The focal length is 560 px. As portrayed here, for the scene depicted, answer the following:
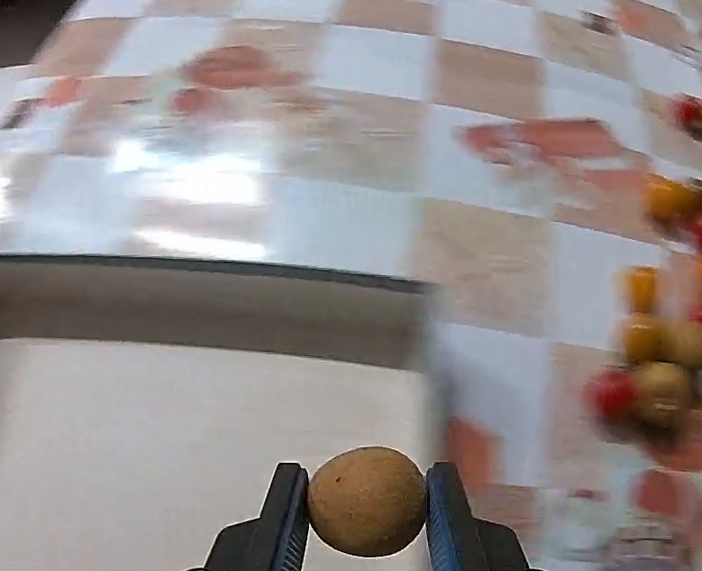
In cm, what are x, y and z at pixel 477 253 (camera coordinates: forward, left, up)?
(24.6, -5.7, 1.5)

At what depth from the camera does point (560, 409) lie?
0.698 ft

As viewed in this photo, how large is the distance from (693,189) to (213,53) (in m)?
0.281

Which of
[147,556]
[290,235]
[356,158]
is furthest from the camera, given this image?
[356,158]

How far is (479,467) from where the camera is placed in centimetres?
20.2

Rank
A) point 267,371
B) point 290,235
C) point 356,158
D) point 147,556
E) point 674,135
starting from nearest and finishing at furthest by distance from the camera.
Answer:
1. point 147,556
2. point 267,371
3. point 290,235
4. point 356,158
5. point 674,135

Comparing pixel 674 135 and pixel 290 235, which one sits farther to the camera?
pixel 674 135

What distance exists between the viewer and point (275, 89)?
0.958 ft

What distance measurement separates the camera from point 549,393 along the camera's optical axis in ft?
0.708

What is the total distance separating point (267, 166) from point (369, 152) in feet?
0.167

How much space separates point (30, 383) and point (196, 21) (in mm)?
245

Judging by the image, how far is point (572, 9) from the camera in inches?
13.66

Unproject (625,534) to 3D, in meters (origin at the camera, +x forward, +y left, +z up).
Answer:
(0.188, -0.111, -0.098)

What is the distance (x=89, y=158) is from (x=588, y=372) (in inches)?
10.52

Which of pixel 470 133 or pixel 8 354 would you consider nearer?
pixel 8 354

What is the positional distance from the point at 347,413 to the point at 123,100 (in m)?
0.218

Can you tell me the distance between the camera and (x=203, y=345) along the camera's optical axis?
219 mm

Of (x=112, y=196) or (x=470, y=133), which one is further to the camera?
(x=470, y=133)

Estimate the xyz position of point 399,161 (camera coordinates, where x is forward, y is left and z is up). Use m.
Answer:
(0.270, -0.024, 0.062)

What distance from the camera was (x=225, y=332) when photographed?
222 millimetres

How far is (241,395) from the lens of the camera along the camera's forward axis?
209mm

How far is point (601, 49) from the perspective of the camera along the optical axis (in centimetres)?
32.6

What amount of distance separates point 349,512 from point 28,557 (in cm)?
15.6
